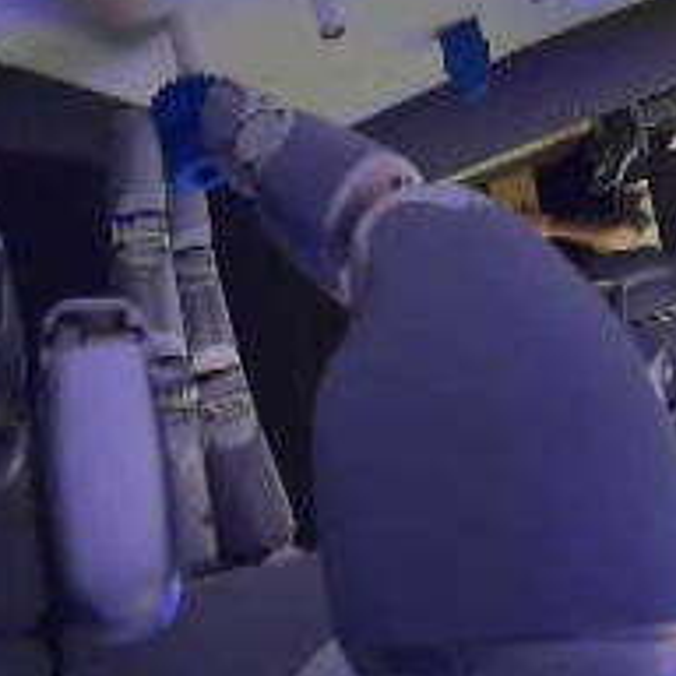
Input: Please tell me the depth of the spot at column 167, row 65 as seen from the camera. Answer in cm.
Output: 13.6 cm
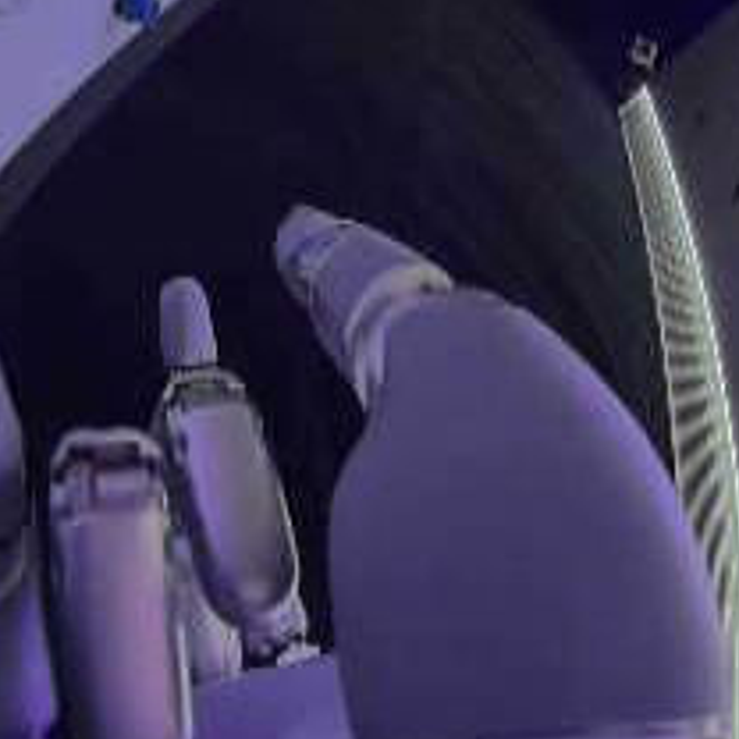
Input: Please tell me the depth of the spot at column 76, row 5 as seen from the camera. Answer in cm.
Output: 17.8 cm
